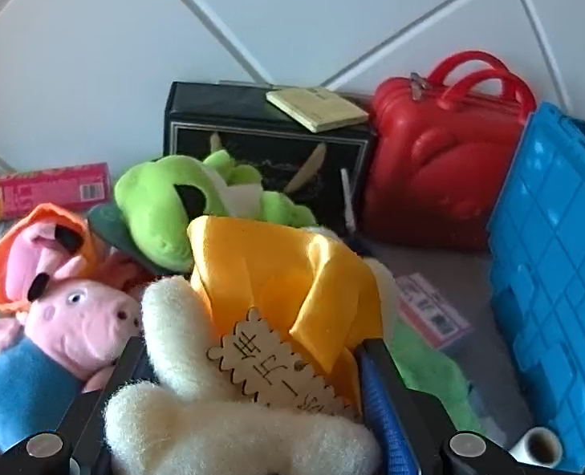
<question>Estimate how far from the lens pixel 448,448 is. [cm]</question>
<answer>8.0 centimeters or so.</answer>
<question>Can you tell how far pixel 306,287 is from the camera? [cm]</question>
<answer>Roughly 11.4 centimeters.</answer>
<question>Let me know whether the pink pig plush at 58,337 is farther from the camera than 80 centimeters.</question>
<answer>No</answer>
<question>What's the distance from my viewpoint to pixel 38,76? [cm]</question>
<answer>It's about 65.3 centimeters away.</answer>
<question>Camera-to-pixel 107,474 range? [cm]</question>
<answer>Around 7.3 centimeters.</answer>
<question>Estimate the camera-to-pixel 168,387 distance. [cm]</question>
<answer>Approximately 9.5 centimeters.</answer>
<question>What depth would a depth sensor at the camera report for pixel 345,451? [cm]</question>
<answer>About 8.6 centimeters from the camera.</answer>
